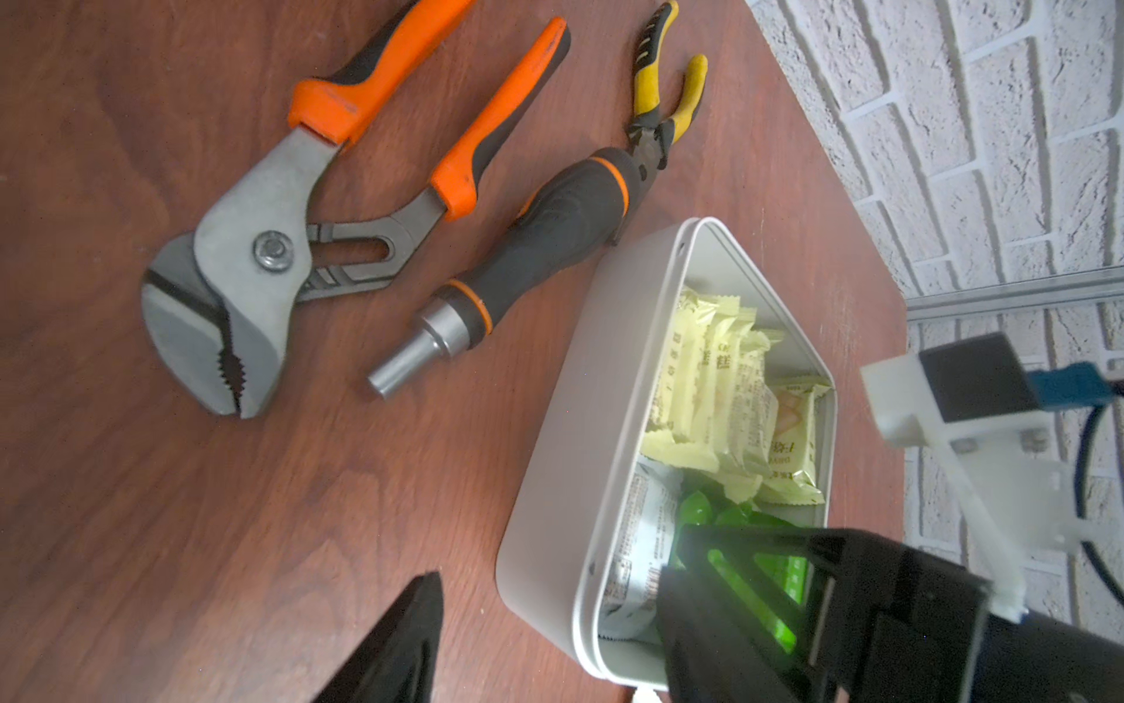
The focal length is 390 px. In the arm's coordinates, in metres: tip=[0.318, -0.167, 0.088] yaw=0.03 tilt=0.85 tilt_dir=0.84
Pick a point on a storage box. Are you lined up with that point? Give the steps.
Storage box: at (556, 550)
Spot straight below the gripper: (436, 514)
Error right in the picture ≈ 0.032 m
Error up in the picture ≈ -0.010 m
Picture right, in the arm's axes = (cos(yaw), sin(yaw)) = (cos(0.03), sin(0.03)) = (1.000, 0.030)
Picture up, in the arm's axes = (-sin(yaw), cos(yaw)) = (-0.030, 1.000)
Move = error right * picture right + error up * picture up = 0.032 * (1.000, 0.030) + (-0.010) * (-0.030, 1.000) = (0.032, -0.009) m
Goal = tip + move = (0.318, -0.167) + (0.032, -0.009) = (0.350, -0.176) m
Length of the move = sqrt(0.032^2 + (-0.009)^2) = 0.033 m
Lined up (within 0.02 m)? 0.033 >= 0.02, so no
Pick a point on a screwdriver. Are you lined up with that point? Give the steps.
Screwdriver: at (571, 218)
Spot straight below the gripper: (436, 514)
Error right in the picture ≈ 0.040 m
Error up in the picture ≈ 0.113 m
Picture right, in the arm's axes = (cos(yaw), sin(yaw)) = (cos(0.03), sin(0.03)) = (1.000, 0.030)
Picture up, in the arm's axes = (-sin(yaw), cos(yaw)) = (-0.030, 1.000)
Move = error right * picture right + error up * picture up = 0.040 * (1.000, 0.030) + 0.113 * (-0.030, 1.000) = (0.037, 0.114) m
Goal = tip + move = (0.318, -0.167) + (0.037, 0.114) = (0.355, -0.053) m
Length of the move = sqrt(0.037^2 + 0.114^2) = 0.120 m
Lined up (within 0.02 m)? 0.120 >= 0.02, so no
